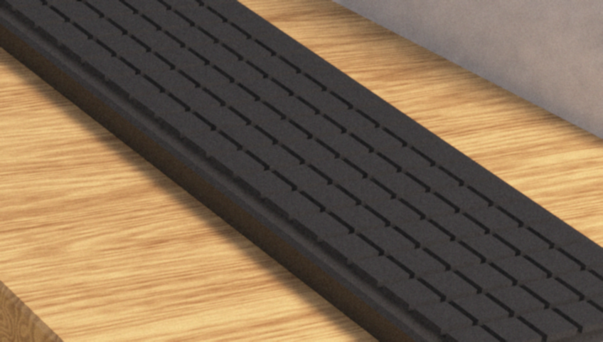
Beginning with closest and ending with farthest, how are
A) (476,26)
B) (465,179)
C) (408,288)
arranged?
(408,288)
(465,179)
(476,26)

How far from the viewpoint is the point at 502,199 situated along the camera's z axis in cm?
107.8

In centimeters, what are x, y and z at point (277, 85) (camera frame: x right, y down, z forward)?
(-1.1, -3.8, 114.2)

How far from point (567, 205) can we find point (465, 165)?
55mm

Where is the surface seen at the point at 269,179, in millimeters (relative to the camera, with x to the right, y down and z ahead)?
(-13, 3, 1055)

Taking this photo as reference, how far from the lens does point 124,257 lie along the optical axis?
1007 mm

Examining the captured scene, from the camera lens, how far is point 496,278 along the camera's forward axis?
1012 millimetres

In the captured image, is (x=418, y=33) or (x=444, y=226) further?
(x=418, y=33)

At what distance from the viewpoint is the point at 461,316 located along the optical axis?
977mm

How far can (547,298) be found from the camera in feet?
3.296

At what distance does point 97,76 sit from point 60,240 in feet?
0.432

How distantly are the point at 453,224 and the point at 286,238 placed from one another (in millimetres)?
74

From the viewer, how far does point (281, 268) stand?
1.022 meters

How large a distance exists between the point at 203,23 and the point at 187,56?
44 millimetres

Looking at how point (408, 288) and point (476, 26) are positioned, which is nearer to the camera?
point (408, 288)

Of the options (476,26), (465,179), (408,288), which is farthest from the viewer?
(476,26)

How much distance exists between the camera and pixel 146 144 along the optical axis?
3.556 feet

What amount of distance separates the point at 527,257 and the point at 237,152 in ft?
0.428

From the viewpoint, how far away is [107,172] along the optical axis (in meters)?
1.072

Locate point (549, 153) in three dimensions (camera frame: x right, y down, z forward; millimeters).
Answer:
(113, -8, 1173)

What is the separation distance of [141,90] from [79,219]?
0.328 ft

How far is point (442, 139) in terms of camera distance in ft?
3.709

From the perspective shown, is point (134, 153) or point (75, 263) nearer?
point (75, 263)
